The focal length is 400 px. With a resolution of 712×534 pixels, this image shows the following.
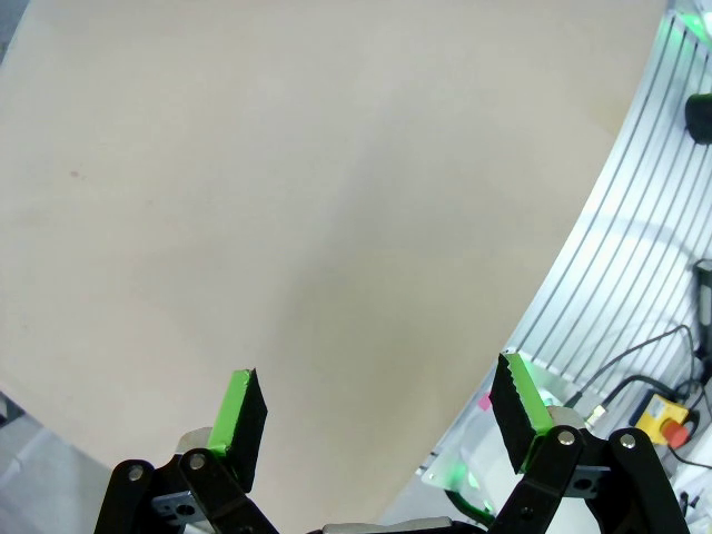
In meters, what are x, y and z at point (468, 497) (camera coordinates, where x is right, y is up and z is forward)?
(0.172, -0.343, 0.533)

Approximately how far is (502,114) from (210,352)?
334mm

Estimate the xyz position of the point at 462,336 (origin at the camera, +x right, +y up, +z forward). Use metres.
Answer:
(0.096, -0.057, 0.352)

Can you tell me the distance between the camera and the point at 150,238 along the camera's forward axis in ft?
1.079

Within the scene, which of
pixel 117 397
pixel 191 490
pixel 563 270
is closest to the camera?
pixel 191 490

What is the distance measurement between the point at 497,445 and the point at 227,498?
47.0 cm

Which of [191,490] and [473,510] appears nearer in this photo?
[191,490]

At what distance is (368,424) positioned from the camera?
372mm

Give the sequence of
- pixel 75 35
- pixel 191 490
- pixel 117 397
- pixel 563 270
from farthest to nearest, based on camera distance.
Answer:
pixel 563 270 > pixel 117 397 > pixel 75 35 > pixel 191 490

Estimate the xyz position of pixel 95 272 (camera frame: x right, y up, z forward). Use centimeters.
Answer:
(-25.3, 0.1, 33.5)

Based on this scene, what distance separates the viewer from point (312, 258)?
1.096 ft

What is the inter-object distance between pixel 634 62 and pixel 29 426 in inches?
89.17

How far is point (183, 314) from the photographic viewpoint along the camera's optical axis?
345 millimetres

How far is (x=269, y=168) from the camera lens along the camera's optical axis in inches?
12.46

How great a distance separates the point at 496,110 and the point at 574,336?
0.353 meters

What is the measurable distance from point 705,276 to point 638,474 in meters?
0.617

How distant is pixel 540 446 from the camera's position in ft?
0.290

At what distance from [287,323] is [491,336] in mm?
184

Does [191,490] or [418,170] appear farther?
[418,170]

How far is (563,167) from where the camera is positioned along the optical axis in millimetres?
317

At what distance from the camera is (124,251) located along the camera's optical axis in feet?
1.086

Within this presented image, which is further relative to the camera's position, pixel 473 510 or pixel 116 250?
pixel 473 510

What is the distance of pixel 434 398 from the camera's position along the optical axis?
0.367 m
